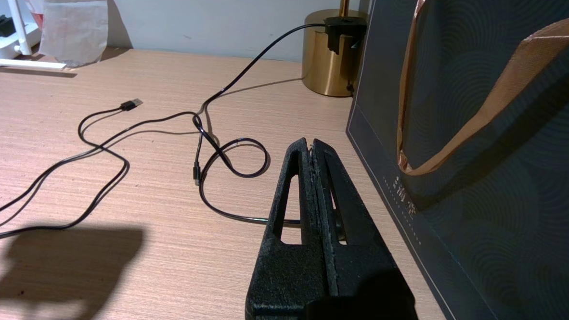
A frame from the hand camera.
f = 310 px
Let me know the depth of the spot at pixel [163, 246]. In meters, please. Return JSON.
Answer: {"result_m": 0.317}
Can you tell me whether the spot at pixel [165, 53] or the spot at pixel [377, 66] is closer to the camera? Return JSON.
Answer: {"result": "spot at pixel [377, 66]"}
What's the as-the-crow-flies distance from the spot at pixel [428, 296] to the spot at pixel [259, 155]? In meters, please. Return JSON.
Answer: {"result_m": 0.251}
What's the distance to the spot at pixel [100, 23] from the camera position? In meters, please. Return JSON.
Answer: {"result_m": 0.561}
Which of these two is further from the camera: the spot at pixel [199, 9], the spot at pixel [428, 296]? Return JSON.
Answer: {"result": "spot at pixel [199, 9]"}
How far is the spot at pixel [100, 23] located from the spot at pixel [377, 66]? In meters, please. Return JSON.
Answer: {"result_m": 0.515}
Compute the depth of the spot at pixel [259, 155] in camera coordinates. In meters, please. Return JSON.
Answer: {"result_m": 0.418}
